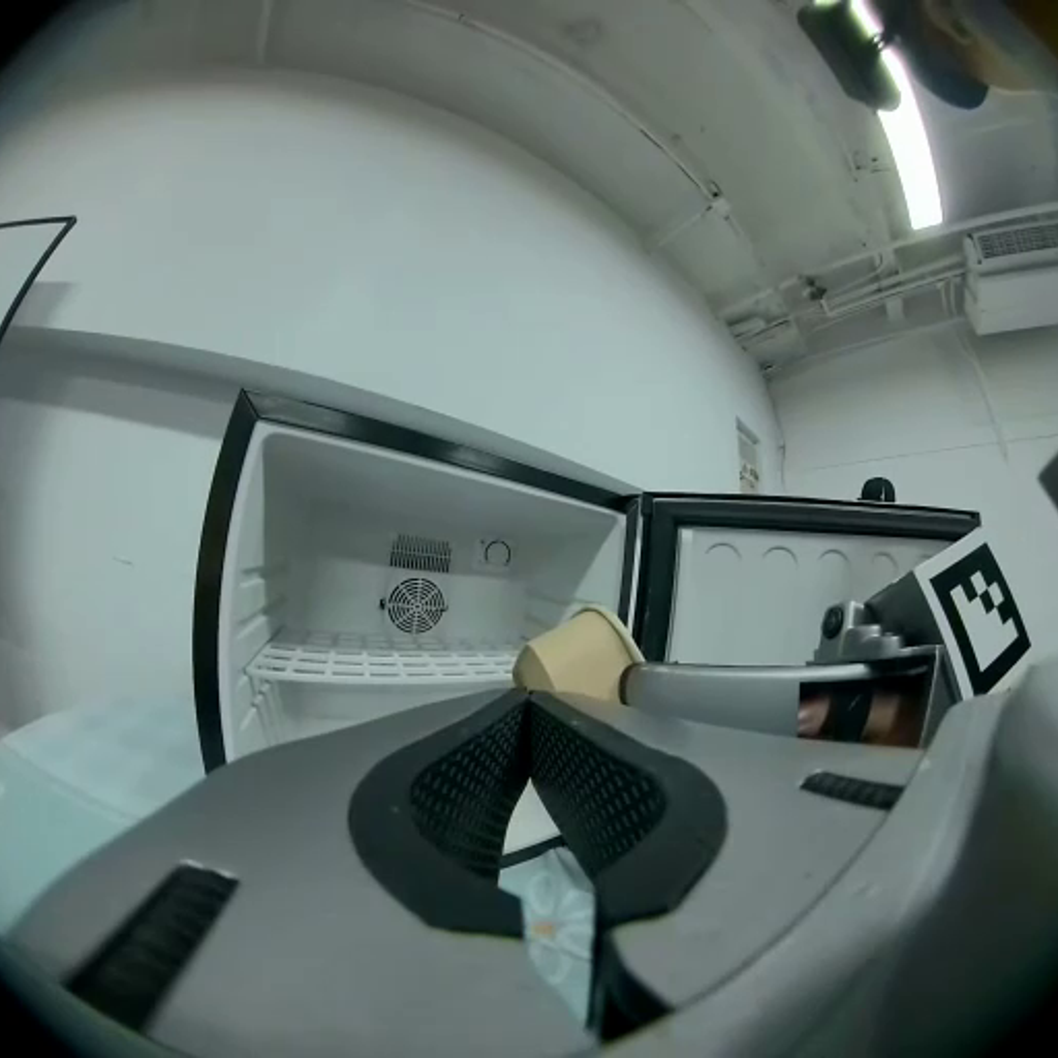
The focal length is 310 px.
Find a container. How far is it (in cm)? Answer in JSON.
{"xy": [577, 664], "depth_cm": 13.8}
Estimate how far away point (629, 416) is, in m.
1.10
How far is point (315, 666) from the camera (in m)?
0.24
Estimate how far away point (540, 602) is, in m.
0.47
